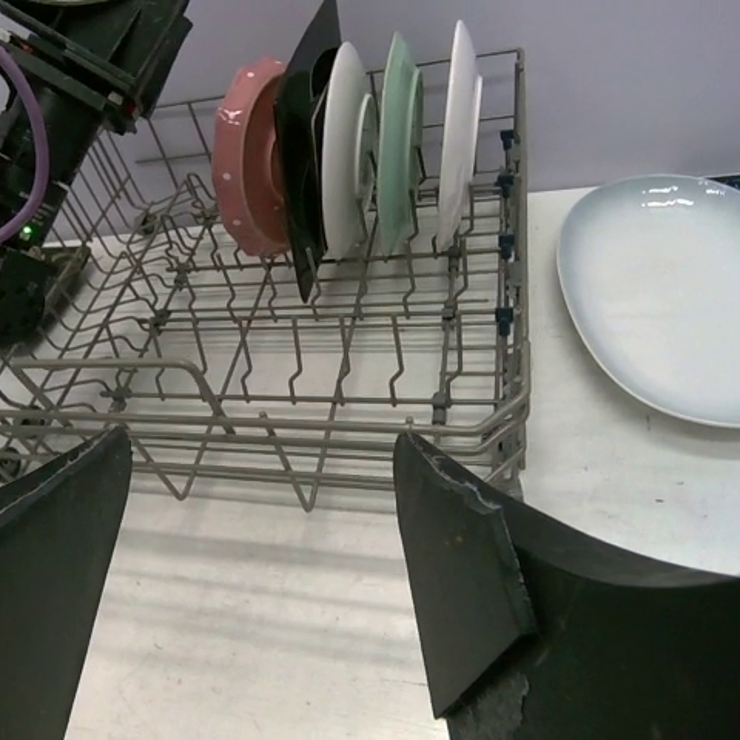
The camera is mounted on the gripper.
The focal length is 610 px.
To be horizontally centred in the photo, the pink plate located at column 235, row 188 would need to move right.
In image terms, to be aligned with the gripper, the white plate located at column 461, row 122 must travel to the left.
